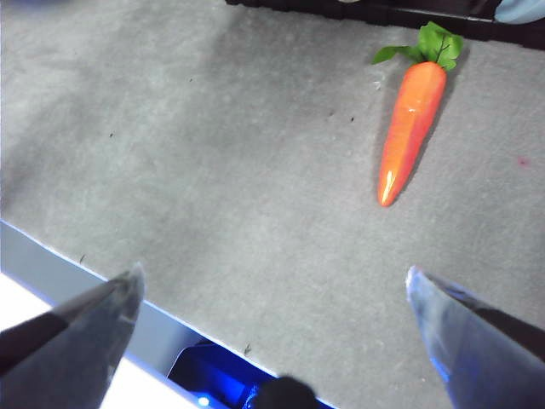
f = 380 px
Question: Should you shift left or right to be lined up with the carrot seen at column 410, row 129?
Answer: Looks like right.

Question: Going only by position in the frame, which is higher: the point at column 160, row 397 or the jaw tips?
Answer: The jaw tips are higher in the frame.

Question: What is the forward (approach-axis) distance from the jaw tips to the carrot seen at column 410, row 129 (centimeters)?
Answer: That'd be 23.1 centimeters.

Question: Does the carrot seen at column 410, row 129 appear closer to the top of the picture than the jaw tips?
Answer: Yes.

